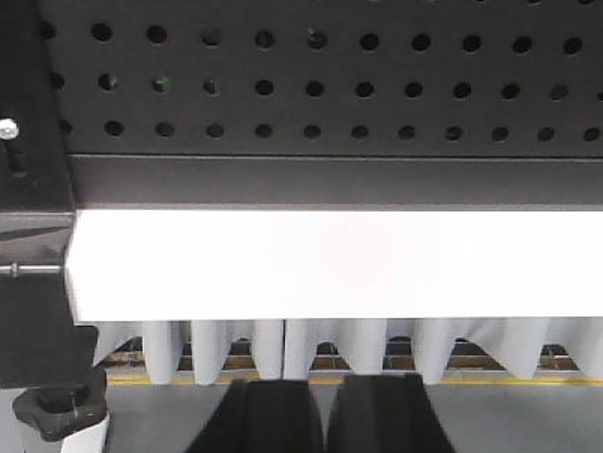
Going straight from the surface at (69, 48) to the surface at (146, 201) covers 0.06 m.
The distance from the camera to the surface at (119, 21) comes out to 0.23 m.
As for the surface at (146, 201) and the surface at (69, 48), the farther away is the surface at (146, 201).
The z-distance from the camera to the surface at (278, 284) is 0.26 m.
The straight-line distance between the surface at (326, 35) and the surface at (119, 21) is 0.06 m.
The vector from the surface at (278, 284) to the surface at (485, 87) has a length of 0.10 m.
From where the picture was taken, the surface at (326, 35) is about 0.24 m away.
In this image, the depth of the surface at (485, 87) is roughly 0.25 m.
